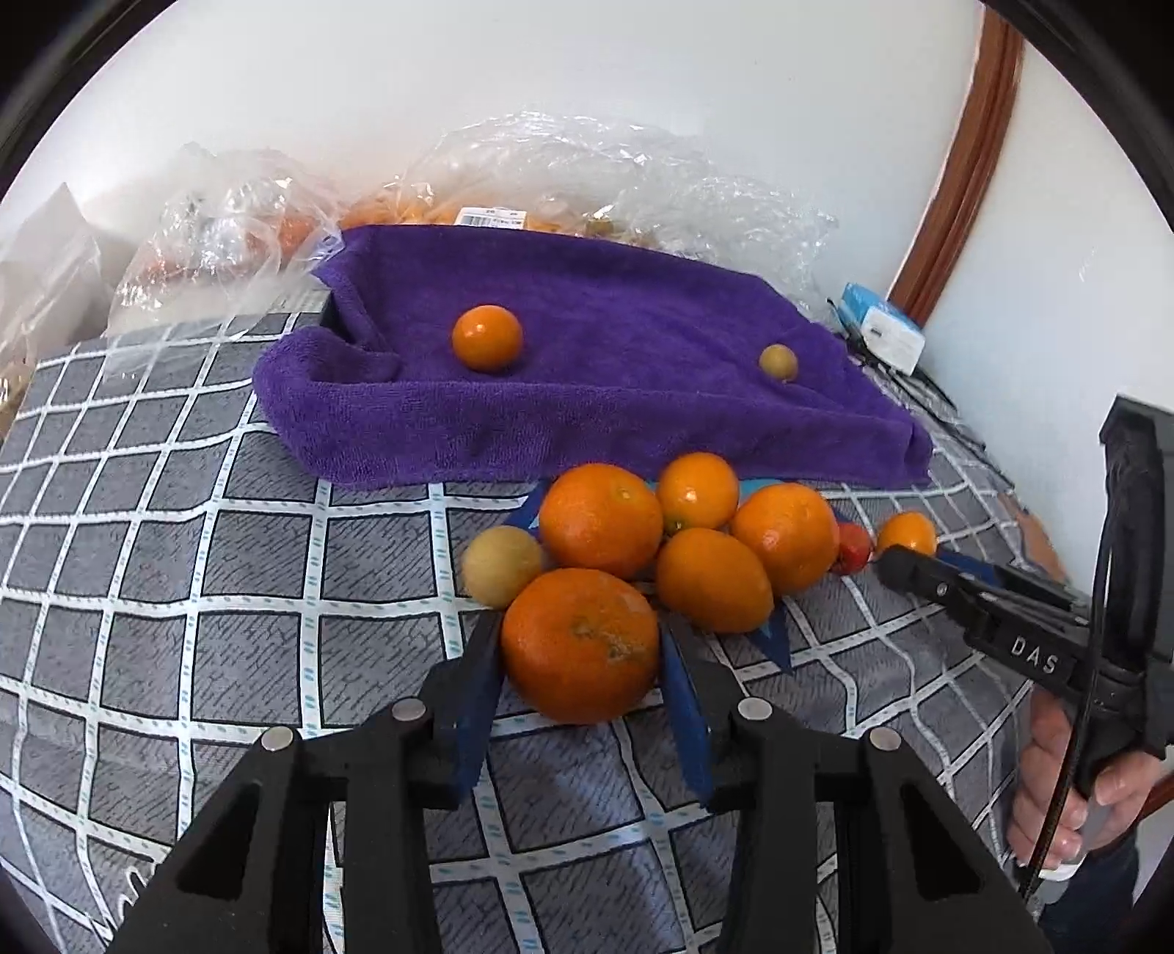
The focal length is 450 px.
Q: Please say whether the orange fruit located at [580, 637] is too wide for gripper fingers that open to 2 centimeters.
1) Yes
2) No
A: 1)
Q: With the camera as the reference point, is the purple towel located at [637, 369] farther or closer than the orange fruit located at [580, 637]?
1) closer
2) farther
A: 2)
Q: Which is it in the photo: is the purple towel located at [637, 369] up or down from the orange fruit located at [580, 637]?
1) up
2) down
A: 1)
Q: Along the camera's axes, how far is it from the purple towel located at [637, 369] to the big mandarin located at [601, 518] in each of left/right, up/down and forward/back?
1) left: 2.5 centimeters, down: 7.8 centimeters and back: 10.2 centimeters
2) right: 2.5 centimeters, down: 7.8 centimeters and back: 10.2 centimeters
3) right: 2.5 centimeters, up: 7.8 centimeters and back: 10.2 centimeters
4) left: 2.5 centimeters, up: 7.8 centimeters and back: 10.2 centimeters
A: 1)
